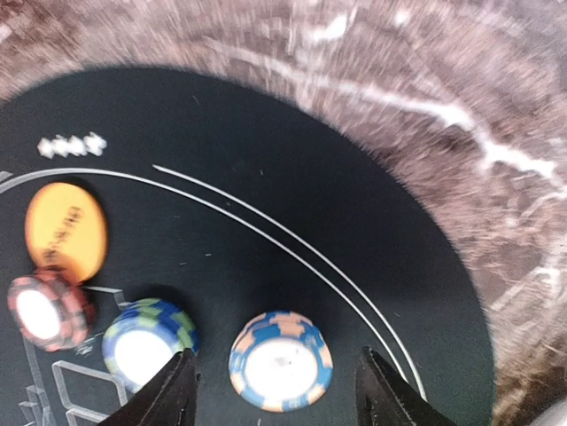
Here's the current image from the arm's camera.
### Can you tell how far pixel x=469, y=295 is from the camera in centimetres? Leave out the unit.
12.3

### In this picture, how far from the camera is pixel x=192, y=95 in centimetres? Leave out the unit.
12.2

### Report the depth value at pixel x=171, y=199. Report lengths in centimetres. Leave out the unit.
12.4

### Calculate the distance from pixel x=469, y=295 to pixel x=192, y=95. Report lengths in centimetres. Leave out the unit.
15.9

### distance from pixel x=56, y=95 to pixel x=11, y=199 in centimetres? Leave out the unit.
6.3

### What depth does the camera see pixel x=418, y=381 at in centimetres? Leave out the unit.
12.5

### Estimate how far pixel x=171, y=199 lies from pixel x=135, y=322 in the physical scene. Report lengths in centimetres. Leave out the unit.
5.5

